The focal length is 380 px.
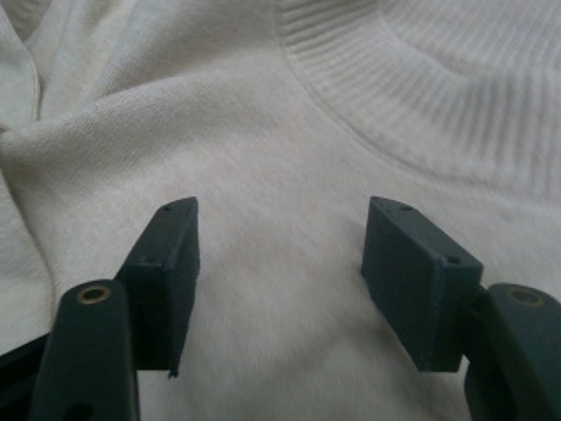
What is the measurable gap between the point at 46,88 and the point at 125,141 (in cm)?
6.2

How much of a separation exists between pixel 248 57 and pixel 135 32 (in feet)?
0.154

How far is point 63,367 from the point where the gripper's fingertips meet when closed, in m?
0.071

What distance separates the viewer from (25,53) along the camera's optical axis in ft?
0.515

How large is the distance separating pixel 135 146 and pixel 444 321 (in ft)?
0.340

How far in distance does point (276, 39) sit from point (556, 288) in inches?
5.48

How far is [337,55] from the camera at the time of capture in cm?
17.0

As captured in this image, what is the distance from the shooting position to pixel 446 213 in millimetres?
133

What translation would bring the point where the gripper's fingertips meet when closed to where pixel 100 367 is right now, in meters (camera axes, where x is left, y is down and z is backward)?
(0.023, 0.015, 0.064)

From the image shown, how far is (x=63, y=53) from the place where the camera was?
15.7cm

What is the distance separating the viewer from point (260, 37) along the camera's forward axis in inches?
6.49

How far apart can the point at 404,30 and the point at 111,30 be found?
131 millimetres

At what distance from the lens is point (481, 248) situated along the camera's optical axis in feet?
0.420

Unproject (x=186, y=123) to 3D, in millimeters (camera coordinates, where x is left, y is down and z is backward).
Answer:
(33, -31, -133)

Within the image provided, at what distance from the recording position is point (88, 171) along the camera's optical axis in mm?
121

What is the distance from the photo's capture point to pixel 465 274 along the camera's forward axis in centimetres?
7.1

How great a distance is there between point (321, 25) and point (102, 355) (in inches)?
6.41

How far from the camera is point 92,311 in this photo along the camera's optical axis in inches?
2.32

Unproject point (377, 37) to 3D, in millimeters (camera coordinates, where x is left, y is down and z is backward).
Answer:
(-43, -77, -174)

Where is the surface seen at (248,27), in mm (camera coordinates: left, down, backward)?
(14, -79, -162)
